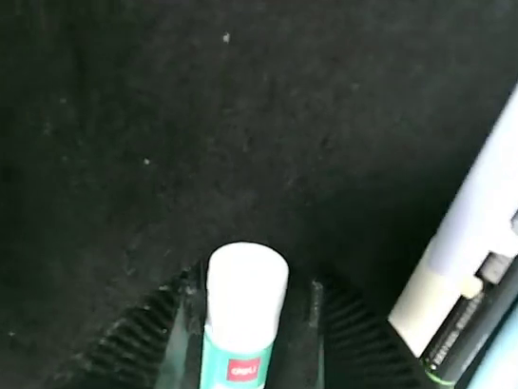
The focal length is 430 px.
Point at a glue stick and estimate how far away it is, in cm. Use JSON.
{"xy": [247, 276], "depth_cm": 11.3}
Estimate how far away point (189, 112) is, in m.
0.100
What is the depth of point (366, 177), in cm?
10.5
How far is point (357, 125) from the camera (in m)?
0.099
